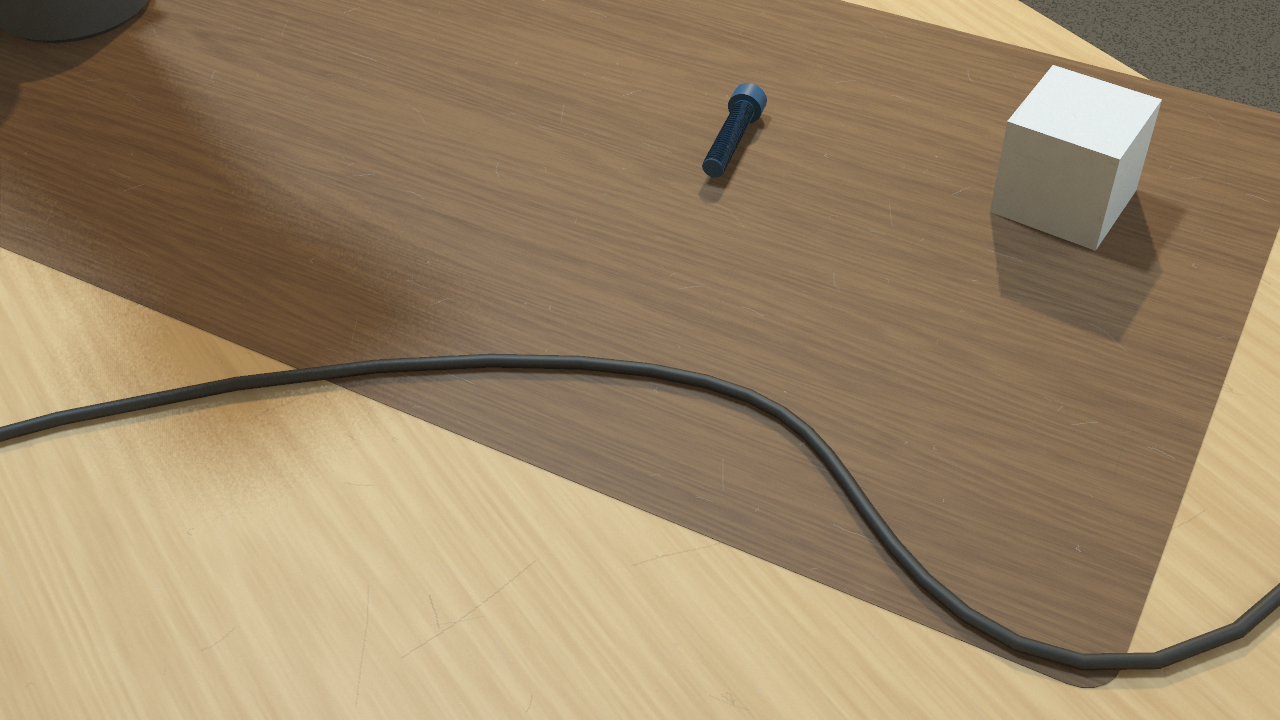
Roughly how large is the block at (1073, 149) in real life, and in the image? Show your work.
Physical size ≈ 6.4 cm
Opposite edges: (1047, 232), (1096, 79)
Apparent size = √((1096 - 1047)² + (232 - 79)²) = 161 px
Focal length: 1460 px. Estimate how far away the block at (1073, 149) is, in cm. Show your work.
Distance from the camera = focal length × physical size / apparent size = 1460 × 6.4 / 161 = 58.0 cm
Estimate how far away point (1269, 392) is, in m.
0.530
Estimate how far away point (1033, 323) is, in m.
0.557
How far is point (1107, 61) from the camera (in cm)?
67.9
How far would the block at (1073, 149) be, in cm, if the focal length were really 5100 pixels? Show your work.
Distance from the camera = focal length × physical size / apparent size = 5100 × 6.4 / 161 = 202.7 cm
